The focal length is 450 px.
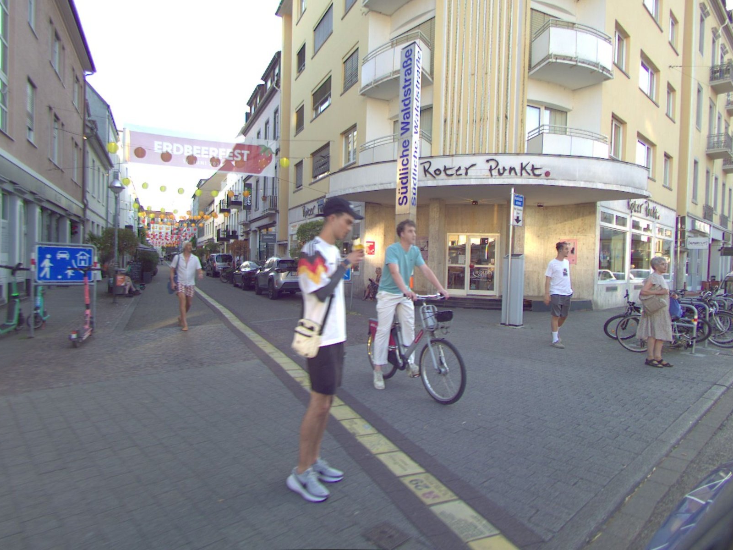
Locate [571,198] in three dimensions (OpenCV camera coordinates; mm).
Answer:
(6886, -2485, 15822)

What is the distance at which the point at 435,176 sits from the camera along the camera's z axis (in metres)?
13.2

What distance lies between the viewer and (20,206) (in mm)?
12556

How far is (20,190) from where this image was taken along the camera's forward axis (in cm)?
1261

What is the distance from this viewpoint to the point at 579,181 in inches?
511

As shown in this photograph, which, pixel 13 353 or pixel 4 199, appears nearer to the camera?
pixel 13 353

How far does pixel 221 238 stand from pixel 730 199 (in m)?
45.7

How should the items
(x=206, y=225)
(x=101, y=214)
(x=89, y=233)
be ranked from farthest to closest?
(x=206, y=225) → (x=101, y=214) → (x=89, y=233)

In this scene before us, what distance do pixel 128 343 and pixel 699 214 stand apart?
99.6 feet

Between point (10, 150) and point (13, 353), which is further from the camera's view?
point (10, 150)

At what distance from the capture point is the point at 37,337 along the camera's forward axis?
7.05 meters

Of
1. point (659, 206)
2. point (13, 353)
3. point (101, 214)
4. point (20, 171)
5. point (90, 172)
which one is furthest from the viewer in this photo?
point (101, 214)

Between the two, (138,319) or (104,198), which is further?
(104,198)

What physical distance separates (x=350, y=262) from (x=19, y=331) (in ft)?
25.1

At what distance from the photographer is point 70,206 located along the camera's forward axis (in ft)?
64.8

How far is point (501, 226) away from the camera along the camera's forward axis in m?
16.7

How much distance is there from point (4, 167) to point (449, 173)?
11808mm

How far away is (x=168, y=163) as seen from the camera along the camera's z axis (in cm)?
1750

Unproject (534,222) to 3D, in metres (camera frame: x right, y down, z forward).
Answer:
(5.54, -1.67, 15.50)

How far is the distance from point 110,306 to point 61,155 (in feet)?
35.0

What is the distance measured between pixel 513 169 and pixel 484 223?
13.1ft

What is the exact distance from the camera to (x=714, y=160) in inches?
1165

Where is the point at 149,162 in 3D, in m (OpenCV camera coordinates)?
(-8.44, -4.19, 17.08)
